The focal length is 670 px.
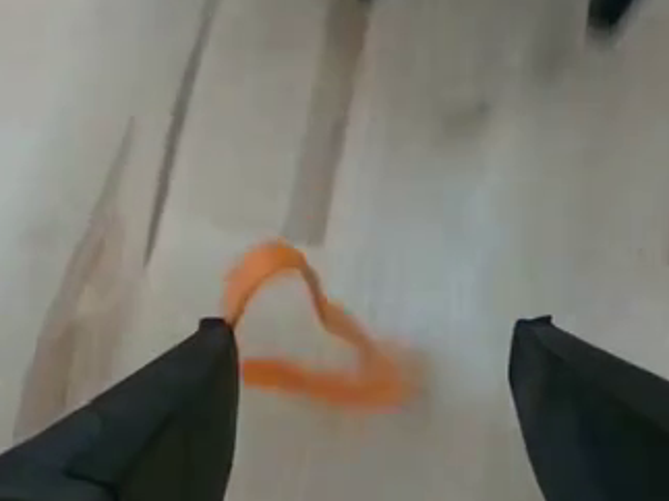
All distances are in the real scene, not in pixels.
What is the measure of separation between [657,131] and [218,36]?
0.123m

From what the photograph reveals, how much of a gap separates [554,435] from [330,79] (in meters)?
0.121

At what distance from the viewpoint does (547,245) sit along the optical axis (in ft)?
0.576

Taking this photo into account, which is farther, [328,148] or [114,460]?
[328,148]

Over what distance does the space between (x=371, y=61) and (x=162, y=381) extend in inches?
5.04

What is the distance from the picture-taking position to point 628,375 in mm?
85

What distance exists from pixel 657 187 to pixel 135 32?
149 mm

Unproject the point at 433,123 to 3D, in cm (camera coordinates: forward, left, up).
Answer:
(18.2, -2.7, 3.5)

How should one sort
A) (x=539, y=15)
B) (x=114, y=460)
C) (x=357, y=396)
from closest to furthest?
(x=114, y=460) < (x=357, y=396) < (x=539, y=15)

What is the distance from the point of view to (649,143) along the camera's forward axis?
0.594 ft

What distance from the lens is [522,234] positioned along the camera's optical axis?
6.93 inches

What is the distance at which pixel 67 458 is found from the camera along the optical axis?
0.205 ft

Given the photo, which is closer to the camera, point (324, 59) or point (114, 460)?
point (114, 460)

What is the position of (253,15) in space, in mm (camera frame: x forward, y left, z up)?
(187, 23, 67)

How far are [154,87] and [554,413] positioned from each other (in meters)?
0.138

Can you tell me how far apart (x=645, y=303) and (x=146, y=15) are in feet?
0.511

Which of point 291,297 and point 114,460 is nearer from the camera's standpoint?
point 114,460

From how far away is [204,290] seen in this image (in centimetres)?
17.2

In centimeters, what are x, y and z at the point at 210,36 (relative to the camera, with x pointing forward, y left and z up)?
(18.6, 3.5, 6.0)

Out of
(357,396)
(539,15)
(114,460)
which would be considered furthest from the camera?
(539,15)

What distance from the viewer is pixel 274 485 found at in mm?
164

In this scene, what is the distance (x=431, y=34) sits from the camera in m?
0.187

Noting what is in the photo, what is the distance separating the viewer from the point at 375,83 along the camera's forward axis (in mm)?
184
